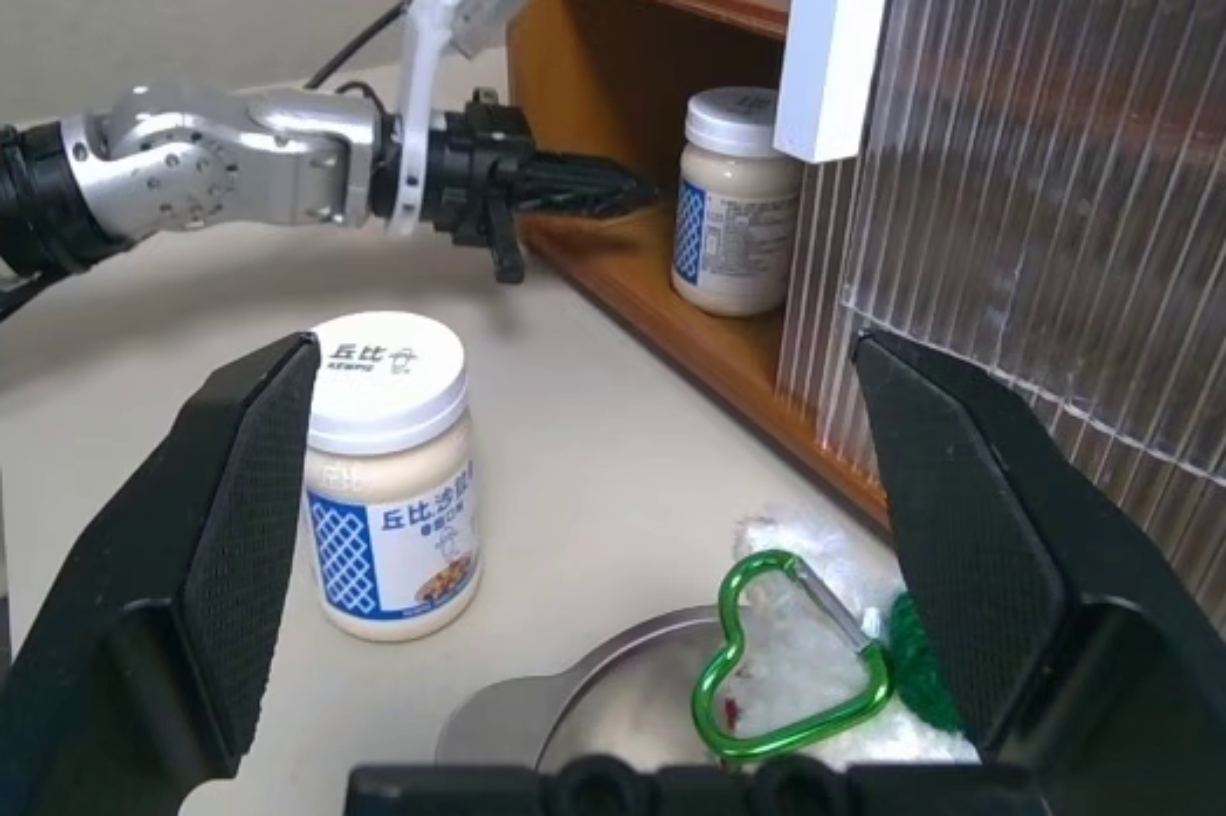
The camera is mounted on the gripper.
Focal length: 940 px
camera to the green heart-shaped clip @ (864, 707) distance pls
Report lengths in cm. Tell me briefly. Answer: I'd estimate 18.5 centimeters.
To grasp the green heart-shaped clip @ (864, 707), what opening width is needed? Report lengths in cm. Tell me briefly. Answer: Just about 3.7 centimeters.
What is the direct line distance between the white bottle @ (740, 188) and the green heart-shaped clip @ (864, 707)? Report lengths in cm. Tell me briefly. Answer: 22.3 centimeters
